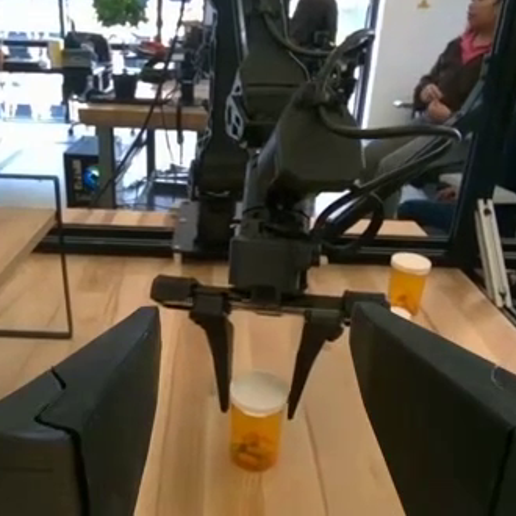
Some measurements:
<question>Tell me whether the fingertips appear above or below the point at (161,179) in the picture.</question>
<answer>Below.</answer>
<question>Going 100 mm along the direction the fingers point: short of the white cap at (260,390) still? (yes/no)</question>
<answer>Yes.</answer>
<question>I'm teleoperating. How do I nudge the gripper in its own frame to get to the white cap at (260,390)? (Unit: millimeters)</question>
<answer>right: 29, down: 184, forward: 227</answer>
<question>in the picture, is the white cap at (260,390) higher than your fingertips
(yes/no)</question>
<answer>No.</answer>
